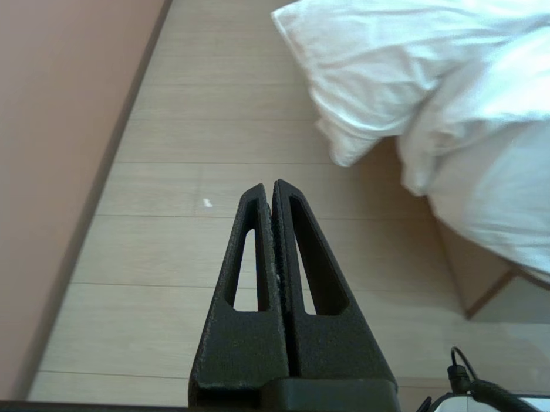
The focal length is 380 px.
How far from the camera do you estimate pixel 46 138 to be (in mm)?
751

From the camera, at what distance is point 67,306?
79.6 cm

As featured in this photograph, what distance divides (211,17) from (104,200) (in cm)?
105.8

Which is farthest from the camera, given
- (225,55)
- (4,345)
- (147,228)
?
(225,55)

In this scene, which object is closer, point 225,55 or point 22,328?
point 22,328

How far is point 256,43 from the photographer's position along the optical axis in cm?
151.5

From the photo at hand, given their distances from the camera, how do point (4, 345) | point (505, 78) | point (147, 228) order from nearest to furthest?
point (505, 78) < point (4, 345) < point (147, 228)

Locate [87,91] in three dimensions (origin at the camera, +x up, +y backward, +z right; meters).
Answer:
(0.291, -0.933, -0.477)

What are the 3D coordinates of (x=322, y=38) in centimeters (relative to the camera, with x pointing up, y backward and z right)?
(25.8, -60.2, 7.1)

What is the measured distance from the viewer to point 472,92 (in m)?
0.438

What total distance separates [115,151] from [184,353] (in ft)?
2.107

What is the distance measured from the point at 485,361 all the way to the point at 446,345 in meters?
0.070

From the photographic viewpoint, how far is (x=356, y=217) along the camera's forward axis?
98.1cm

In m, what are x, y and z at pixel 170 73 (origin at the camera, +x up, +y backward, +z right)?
(0.483, -1.371, -0.384)

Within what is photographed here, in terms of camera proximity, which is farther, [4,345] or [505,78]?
[4,345]

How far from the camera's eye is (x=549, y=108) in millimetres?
398

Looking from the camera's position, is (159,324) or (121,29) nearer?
(159,324)

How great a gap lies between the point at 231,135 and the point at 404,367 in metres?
0.768

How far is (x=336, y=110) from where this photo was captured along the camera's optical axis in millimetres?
578

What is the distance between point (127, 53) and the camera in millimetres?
1196

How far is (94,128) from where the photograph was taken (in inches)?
38.21

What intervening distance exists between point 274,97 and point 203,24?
60.2 cm

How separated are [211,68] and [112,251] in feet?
2.668
